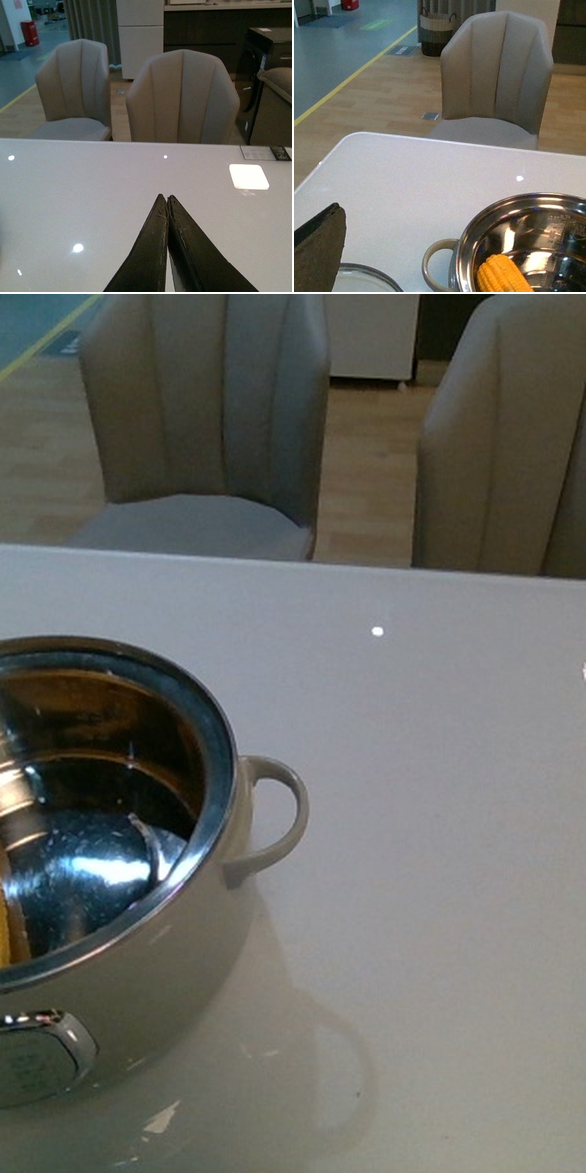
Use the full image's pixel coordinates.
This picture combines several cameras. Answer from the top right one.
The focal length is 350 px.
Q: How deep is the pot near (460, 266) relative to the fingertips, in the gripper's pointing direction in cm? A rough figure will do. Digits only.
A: 17
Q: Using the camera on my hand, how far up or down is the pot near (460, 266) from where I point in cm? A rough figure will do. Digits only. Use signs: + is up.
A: -22
